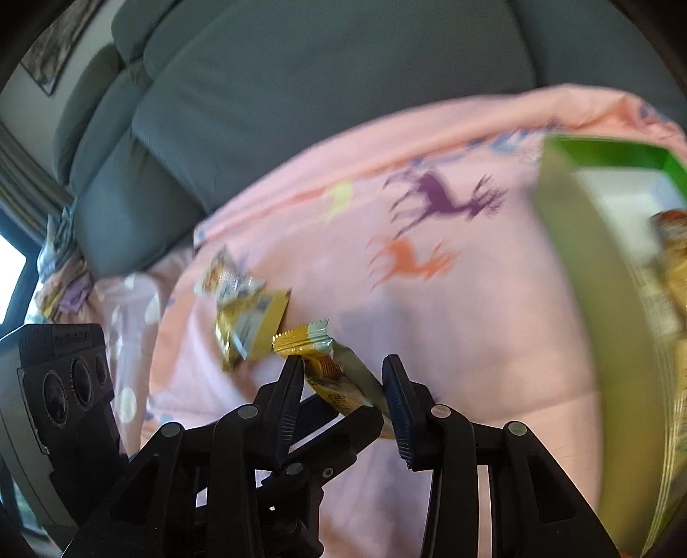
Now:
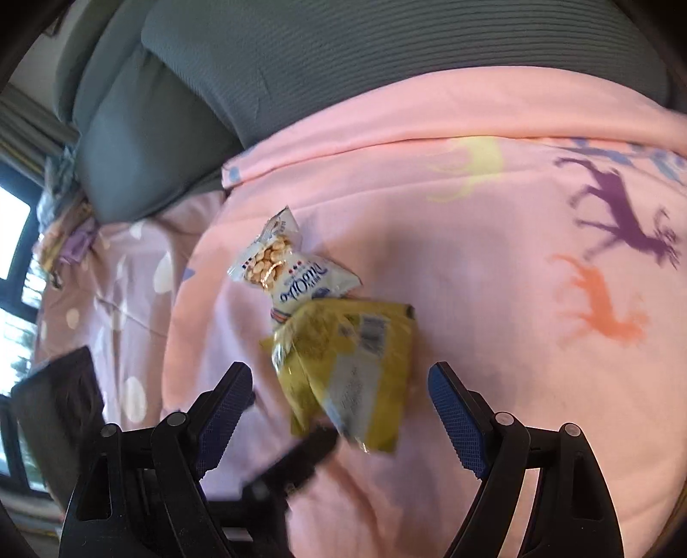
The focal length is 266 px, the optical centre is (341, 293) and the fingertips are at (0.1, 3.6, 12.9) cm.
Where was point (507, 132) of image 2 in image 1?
[360, 174]
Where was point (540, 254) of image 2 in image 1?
[364, 242]
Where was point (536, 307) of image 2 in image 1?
[355, 272]
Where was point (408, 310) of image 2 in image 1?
[289, 291]
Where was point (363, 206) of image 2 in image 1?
[273, 242]
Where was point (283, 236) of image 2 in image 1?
[222, 262]
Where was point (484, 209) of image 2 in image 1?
[337, 226]
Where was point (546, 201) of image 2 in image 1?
[375, 210]
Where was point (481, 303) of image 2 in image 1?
[326, 278]
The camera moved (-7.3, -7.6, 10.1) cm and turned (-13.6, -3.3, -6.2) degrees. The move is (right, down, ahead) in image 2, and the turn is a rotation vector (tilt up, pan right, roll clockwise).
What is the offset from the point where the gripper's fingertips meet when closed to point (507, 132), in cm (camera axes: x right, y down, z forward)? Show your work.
Same point in image 1: (360, 174)
Lens distortion: too large to triangulate
Depth by eye ≈ 14.9 cm
Right of the camera ≈ 13.0 cm
Down from the camera ≈ -12.6 cm
Offset = (right, down, depth) - fingertips = (13.0, -12.6, 14.9) - (0.1, 3.6, 12.9) = (12.9, -16.2, 2.0) cm
Between the fingers? no
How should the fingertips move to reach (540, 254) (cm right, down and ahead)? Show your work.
Same point in image 1: (364, 242)
Lens distortion: too large to triangulate
Depth by eye ≈ 12.2 cm
Right of the camera ≈ 11.6 cm
Down from the camera ≈ -2.3 cm
Offset = (right, down, depth) - fingertips = (11.6, -2.3, 12.2) - (0.1, 3.6, 12.9) = (11.5, -5.9, -0.7) cm
Between the fingers? no
